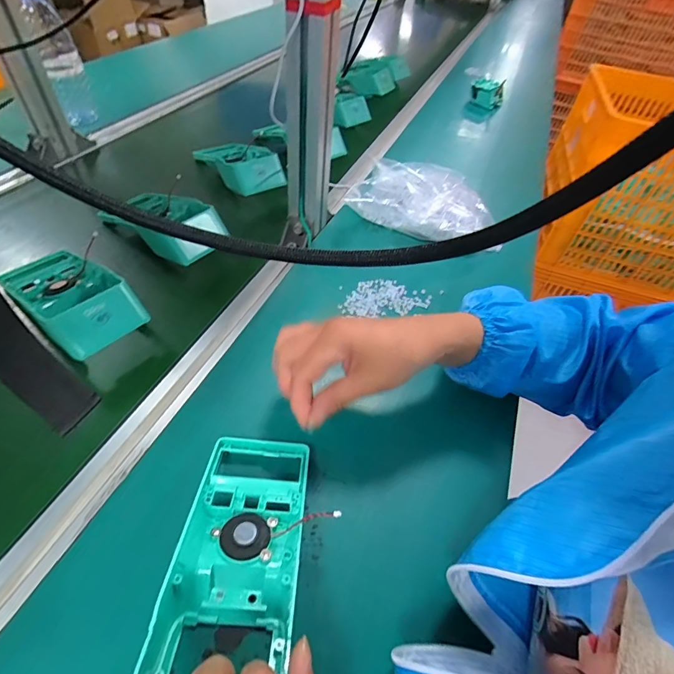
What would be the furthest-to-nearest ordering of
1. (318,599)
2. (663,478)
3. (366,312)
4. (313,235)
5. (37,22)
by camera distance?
1. (37,22)
2. (313,235)
3. (366,312)
4. (318,599)
5. (663,478)

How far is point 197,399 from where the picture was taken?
380 mm

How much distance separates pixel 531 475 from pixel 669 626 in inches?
36.93

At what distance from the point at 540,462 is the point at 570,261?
572 mm

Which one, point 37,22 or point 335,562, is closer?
point 335,562

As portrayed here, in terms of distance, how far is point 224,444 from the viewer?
13.28 inches

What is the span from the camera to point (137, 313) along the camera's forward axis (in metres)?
0.41

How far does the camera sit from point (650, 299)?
1092 millimetres

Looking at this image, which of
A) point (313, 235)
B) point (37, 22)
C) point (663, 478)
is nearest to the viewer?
point (663, 478)

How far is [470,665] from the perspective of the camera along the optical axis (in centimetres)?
24.4

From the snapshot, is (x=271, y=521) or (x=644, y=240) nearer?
(x=271, y=521)

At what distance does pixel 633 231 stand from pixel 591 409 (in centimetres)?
89.4

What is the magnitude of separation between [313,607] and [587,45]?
2342mm

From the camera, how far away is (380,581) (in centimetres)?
29.7

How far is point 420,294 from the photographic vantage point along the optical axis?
0.50 meters

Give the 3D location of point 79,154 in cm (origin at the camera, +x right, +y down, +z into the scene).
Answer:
(-43.1, -30.8, 66.6)

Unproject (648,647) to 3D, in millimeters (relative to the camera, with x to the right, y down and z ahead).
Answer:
(158, 157, 196)

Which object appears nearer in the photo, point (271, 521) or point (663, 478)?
point (663, 478)

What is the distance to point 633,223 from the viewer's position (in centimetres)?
98.3

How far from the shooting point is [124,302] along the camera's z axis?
39.8 centimetres

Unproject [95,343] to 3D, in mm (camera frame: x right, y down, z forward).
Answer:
(-232, 6, 381)

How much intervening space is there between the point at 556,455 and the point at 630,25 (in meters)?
1.82

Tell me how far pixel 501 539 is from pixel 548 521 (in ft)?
0.10
